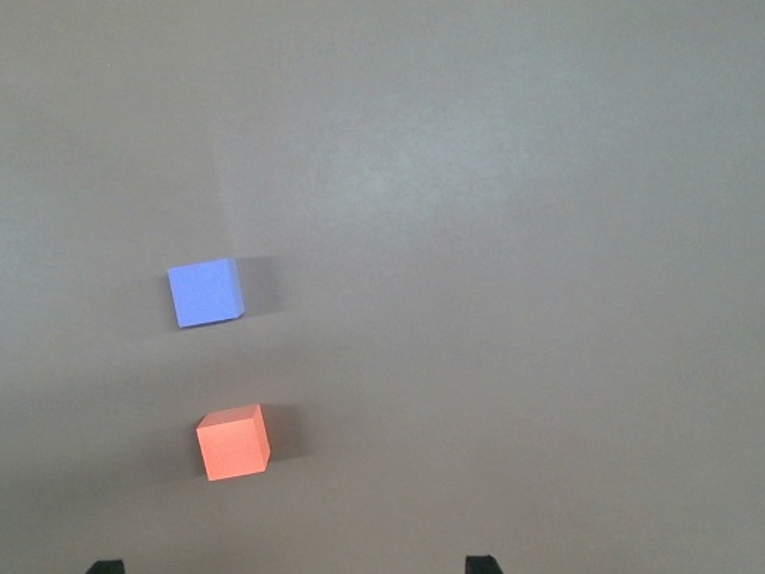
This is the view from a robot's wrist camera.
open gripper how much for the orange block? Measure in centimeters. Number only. 7.2
